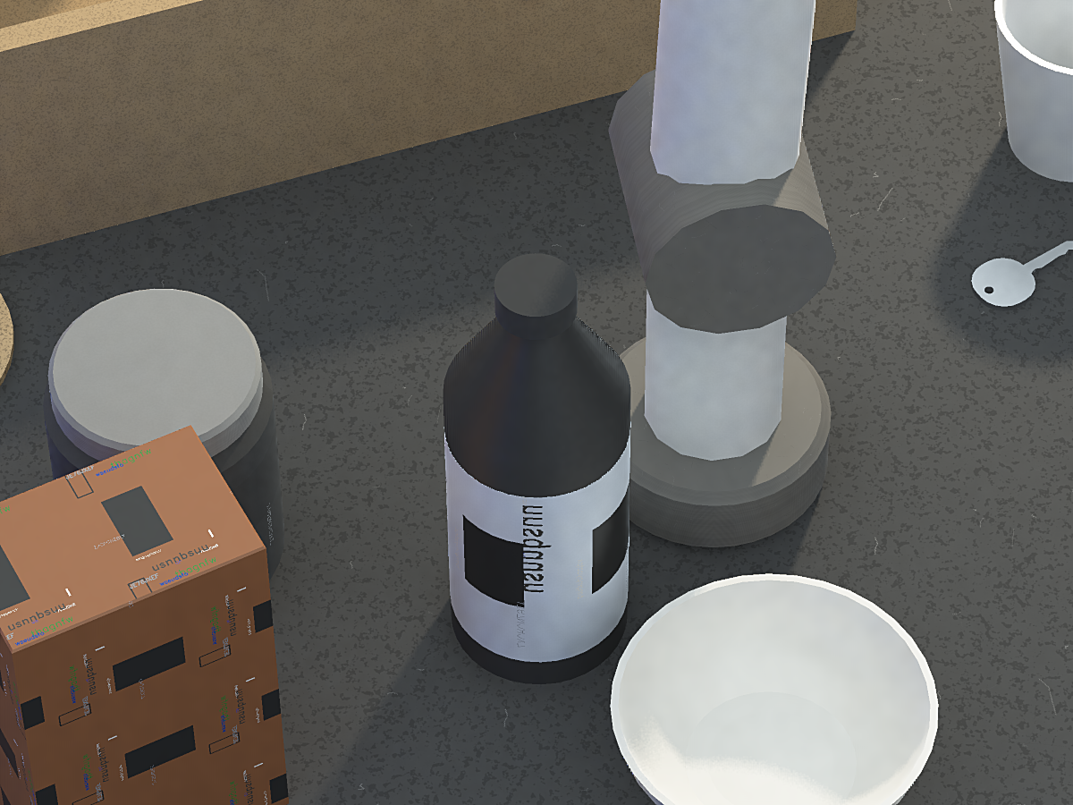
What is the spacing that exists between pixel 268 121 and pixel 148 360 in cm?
20.9

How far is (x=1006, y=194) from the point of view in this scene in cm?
190.0

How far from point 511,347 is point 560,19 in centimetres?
30.7

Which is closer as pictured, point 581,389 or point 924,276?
point 581,389

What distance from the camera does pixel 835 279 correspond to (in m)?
1.87

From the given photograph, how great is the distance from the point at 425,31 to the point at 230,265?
12.8 cm

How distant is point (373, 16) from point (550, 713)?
1.024ft

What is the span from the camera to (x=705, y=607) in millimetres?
1721

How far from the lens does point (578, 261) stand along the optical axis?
187.8 centimetres

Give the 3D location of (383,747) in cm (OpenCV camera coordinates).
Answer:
(-5.9, 13.3, 172.3)

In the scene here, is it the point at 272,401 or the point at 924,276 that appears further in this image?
the point at 924,276

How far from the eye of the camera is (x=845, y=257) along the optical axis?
6.163 feet

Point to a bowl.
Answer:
(773, 698)

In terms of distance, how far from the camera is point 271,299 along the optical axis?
1.87m

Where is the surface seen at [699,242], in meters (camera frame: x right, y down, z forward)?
(0.060, -0.059, 1.644)

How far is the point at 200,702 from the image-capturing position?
1629 mm

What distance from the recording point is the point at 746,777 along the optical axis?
170.8 centimetres

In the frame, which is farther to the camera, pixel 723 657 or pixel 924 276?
pixel 924 276
